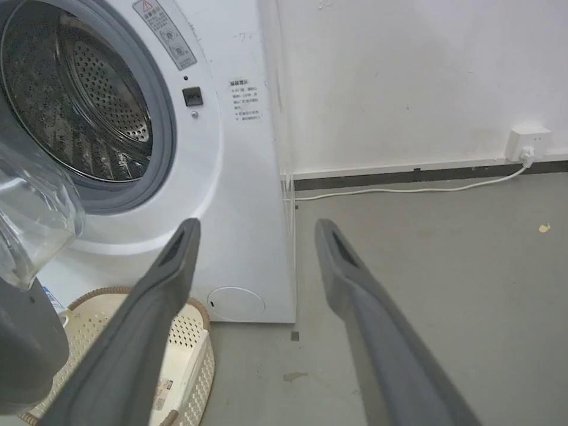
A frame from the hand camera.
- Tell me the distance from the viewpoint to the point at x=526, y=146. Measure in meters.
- Somewhere near 0.918 meters.
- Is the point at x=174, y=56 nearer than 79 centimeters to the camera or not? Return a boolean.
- True
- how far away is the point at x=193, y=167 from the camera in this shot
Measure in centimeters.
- About 40.8 centimeters.
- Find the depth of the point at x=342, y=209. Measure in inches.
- Roughly 37.3 inches.
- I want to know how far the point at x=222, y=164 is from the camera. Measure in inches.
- 15.1 inches or so.
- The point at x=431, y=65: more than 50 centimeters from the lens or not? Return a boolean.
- True
